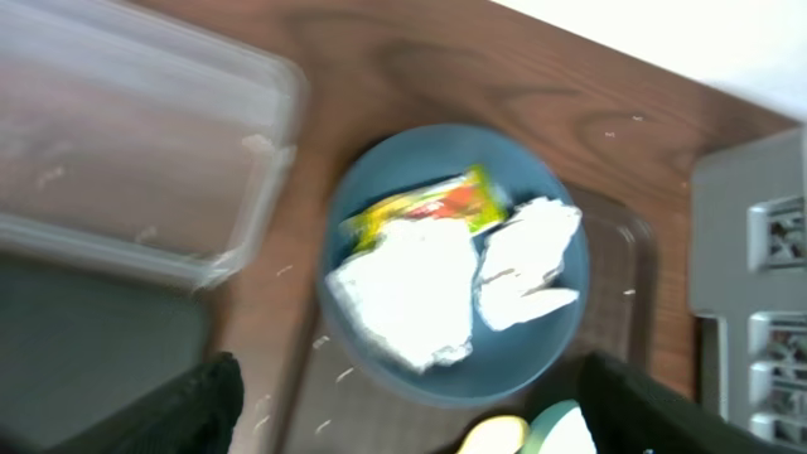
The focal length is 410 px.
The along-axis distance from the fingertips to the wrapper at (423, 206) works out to 9 inches.
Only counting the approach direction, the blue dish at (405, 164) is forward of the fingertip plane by 10 inches.
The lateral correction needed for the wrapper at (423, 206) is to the right.
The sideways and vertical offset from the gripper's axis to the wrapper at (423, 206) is 1 inch right and 2 inches down.
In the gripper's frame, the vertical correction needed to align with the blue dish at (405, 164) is 1 inch down.
